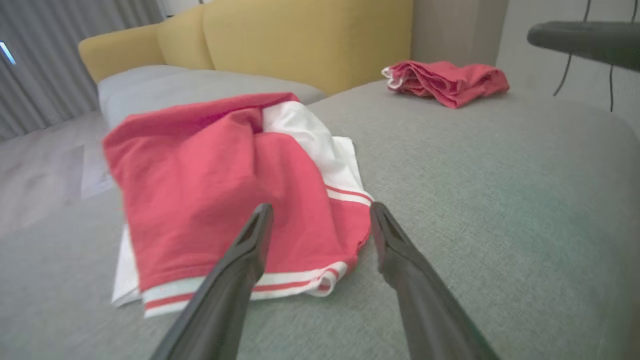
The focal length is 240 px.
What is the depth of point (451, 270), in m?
0.156
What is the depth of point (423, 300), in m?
0.066
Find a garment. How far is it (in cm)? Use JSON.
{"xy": [200, 190], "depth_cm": 14.1}
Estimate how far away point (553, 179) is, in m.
0.217
